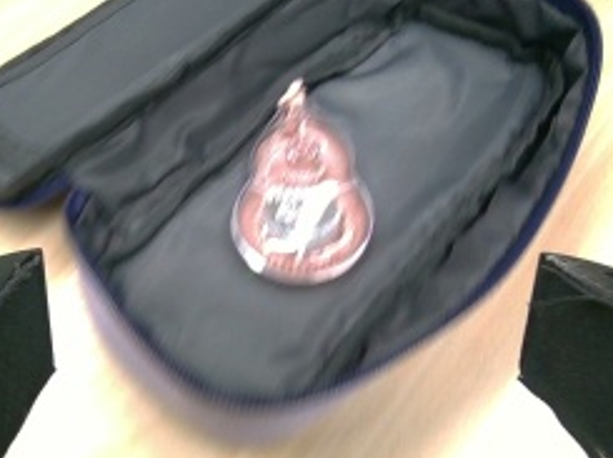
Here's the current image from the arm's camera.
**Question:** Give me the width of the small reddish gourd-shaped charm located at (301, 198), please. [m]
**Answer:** About 0.052 meters, judging by the image.

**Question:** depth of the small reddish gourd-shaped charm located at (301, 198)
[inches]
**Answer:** It's about 8.6 inches away.

